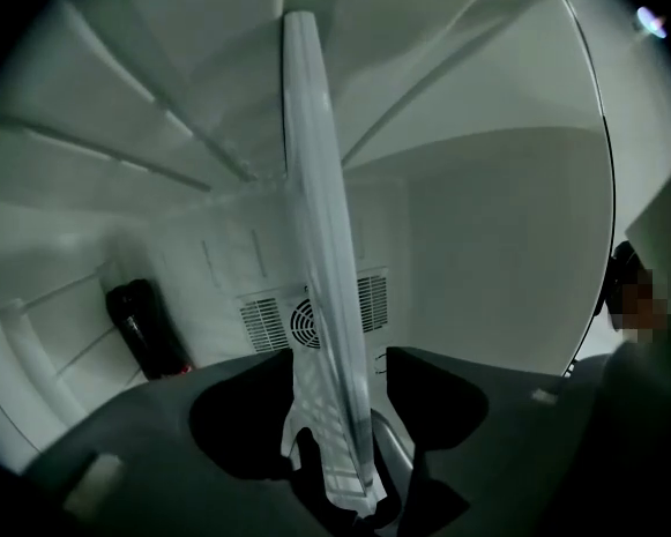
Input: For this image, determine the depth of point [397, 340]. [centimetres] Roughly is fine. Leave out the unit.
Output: 24
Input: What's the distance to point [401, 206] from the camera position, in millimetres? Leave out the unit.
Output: 192
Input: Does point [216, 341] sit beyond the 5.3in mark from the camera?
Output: Yep.
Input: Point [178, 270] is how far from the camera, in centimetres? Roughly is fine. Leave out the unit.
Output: 15
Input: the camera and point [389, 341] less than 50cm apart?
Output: Yep.
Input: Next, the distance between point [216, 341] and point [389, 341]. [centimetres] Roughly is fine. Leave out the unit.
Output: 23
